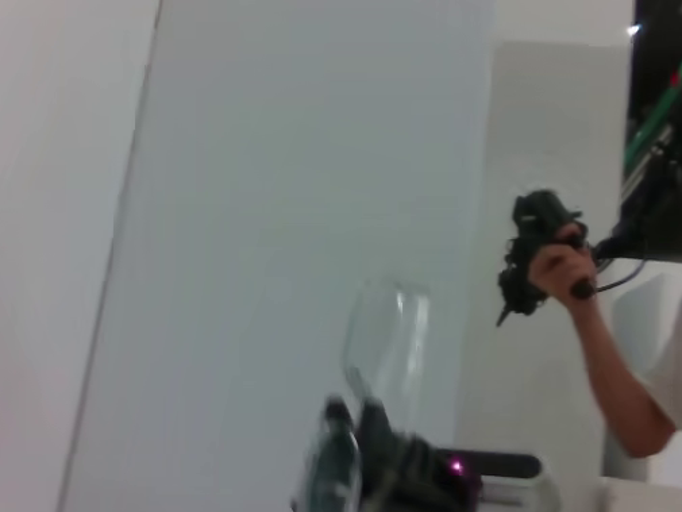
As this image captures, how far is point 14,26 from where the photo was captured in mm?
665

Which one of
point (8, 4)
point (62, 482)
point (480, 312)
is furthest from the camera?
point (480, 312)

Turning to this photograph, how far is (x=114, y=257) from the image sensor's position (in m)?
0.91

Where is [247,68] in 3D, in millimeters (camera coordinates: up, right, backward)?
(213, -106, -933)

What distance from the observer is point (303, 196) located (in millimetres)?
901

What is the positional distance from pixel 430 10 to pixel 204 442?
0.53 meters

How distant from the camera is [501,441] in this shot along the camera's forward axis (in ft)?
6.32

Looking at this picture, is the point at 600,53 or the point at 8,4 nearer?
the point at 8,4

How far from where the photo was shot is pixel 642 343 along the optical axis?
2779 mm

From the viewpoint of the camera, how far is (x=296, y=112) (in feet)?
3.01

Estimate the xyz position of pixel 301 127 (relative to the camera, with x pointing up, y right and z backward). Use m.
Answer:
(0.143, -0.044, -0.915)

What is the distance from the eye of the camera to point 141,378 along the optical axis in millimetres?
878

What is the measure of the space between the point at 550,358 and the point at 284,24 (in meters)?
1.27

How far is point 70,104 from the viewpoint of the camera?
2.536 feet

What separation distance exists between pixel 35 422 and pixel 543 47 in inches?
67.27

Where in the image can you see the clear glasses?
(330, 492)

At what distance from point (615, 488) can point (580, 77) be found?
0.99 meters

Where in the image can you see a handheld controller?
(526, 249)

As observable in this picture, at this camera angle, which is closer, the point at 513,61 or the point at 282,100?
the point at 282,100
